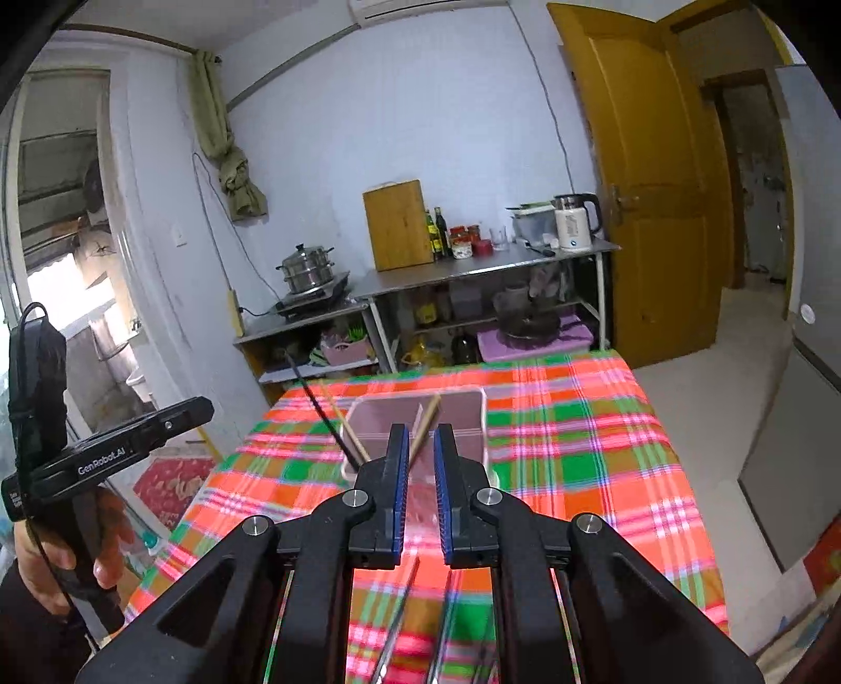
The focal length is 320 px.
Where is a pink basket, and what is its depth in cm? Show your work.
Location: (346, 352)
Opposite edges: (323, 354), (372, 348)
Size in the image = √((372 − 323)² + (354 − 348)²) = 49 px
True size ≈ 23.4 cm
Depth = focal length × true size ÷ size in the image = 320 × 23.4 ÷ 49 = 152.8 cm
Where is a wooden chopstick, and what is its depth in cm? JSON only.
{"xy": [357, 445], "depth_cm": 33.5}
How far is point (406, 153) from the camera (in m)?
1.45
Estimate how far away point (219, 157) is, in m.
1.29
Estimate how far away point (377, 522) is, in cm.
7.1
